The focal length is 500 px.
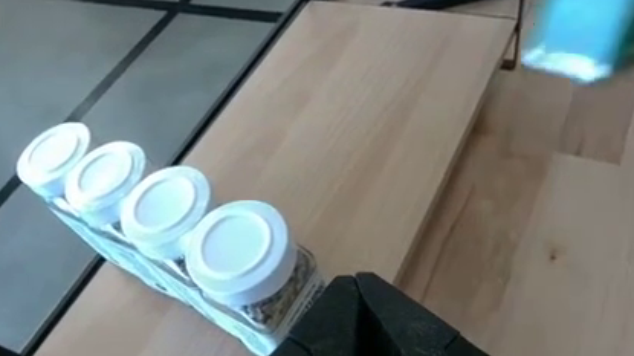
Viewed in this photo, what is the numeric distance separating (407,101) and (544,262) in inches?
5.89

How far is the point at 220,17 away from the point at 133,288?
6.555 ft

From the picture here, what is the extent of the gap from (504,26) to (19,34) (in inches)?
109.41

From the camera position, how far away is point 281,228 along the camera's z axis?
19.9cm

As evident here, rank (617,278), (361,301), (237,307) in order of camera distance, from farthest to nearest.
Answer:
(617,278)
(237,307)
(361,301)

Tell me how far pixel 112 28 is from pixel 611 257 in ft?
8.002

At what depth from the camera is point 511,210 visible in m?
0.353

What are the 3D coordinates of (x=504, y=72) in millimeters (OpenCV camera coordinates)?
(163, -91, 439)

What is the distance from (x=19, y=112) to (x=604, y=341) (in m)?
2.328

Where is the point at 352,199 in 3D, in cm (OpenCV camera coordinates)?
(2.3, 1.5, 33.4)

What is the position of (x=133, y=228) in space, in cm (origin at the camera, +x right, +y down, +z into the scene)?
(-8.1, 2.2, 21.6)

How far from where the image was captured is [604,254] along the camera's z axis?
317mm

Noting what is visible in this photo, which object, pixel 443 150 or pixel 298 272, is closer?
pixel 298 272

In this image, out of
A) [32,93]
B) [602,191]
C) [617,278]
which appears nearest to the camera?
[617,278]

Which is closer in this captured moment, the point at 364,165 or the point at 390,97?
the point at 364,165

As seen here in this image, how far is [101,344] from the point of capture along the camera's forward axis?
0.310m

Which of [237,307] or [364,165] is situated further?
[364,165]

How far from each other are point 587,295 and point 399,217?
4.89 inches

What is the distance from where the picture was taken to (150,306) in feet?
1.046

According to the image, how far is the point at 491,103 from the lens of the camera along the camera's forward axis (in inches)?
16.57

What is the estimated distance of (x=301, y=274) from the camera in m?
0.211

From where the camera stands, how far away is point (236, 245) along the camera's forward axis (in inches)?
7.83

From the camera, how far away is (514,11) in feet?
1.602
